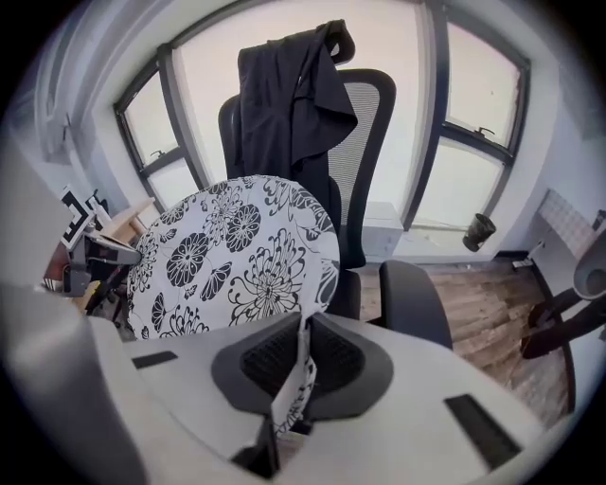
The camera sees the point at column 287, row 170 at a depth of 0.332 m.
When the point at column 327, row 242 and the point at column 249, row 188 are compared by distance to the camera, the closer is the point at column 327, row 242.
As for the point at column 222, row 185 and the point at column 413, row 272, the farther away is the point at column 222, row 185.
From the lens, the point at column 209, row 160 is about 0.933 m away.
